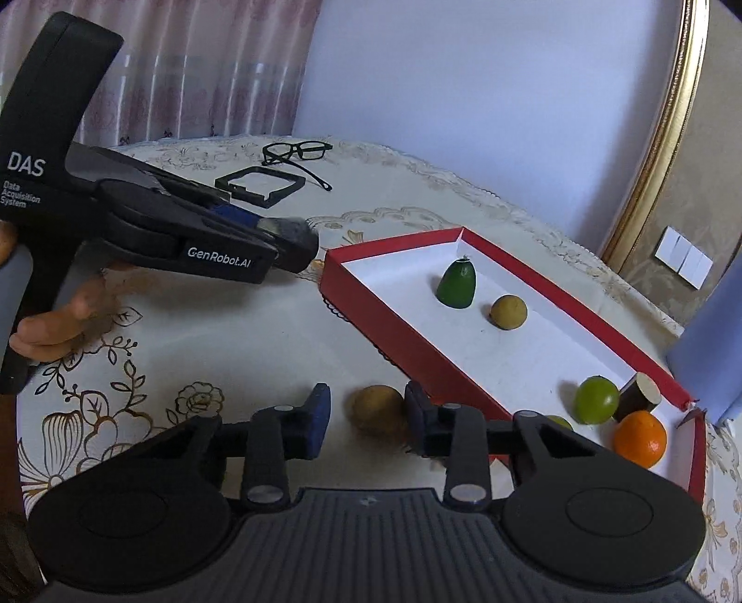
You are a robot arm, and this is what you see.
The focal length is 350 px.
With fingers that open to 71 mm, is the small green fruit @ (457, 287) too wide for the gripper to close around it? no
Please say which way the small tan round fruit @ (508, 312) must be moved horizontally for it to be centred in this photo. left
